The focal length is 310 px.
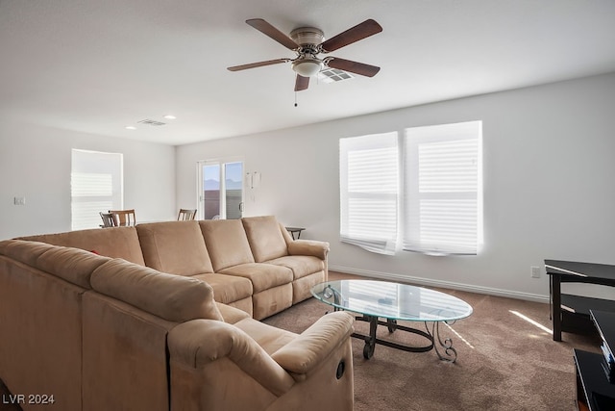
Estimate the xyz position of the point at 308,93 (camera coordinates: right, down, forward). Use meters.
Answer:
(0.02, -1.37, 3.77)

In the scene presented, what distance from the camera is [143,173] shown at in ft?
22.0

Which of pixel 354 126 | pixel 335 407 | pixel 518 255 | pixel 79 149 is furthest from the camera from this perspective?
pixel 79 149

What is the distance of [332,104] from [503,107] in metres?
2.08

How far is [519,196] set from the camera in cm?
363

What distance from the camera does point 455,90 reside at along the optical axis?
3684mm

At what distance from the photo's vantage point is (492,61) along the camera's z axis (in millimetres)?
2867

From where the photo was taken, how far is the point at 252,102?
4094mm

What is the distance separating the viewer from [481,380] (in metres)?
2.00

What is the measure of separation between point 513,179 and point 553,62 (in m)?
1.30

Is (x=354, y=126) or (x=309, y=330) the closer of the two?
(x=309, y=330)

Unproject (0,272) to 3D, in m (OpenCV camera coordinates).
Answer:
(-1.81, 0.40, 1.81)

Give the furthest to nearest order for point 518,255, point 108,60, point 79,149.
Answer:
1. point 79,149
2. point 518,255
3. point 108,60

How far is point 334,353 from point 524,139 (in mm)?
3580

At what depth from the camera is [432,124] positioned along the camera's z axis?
4.16 meters

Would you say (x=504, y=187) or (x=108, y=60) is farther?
(x=504, y=187)

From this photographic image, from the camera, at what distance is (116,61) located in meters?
2.83

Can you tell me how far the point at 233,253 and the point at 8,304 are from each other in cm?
176

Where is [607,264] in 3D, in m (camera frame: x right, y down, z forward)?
(3.11, 0.61, 3.18)

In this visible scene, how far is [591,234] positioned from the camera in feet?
10.7

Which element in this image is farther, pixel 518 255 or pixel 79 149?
pixel 79 149

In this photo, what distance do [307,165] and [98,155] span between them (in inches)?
164

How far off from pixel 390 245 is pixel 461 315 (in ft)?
7.77
